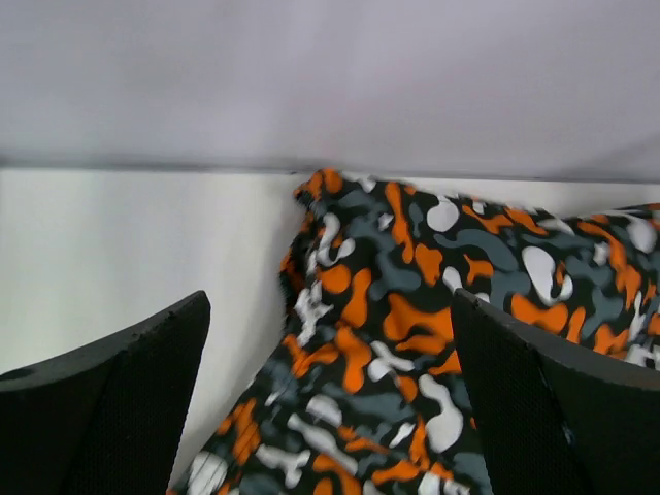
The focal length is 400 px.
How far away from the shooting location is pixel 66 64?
7.48 inches

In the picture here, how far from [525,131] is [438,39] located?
0.155m

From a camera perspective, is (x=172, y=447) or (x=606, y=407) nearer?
(x=606, y=407)

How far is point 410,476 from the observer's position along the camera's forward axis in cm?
30.2

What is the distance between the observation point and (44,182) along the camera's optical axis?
0.292 m

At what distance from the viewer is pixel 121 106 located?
0.229m

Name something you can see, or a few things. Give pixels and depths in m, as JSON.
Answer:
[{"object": "camouflage shorts", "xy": [413, 340], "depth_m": 0.330}]

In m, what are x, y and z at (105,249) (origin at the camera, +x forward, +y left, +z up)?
(0.295, 0.168, 0.001)

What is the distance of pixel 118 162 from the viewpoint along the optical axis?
0.295 m

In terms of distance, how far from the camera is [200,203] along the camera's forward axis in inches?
12.73

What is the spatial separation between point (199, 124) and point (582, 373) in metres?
0.249

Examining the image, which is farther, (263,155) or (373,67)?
(263,155)

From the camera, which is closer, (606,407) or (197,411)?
(606,407)

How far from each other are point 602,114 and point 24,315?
44.4cm

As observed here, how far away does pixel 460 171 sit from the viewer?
15.62 inches

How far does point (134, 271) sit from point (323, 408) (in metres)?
0.174

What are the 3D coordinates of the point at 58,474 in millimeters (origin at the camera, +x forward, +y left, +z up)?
(70, 48, -39)

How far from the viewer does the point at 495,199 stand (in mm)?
418
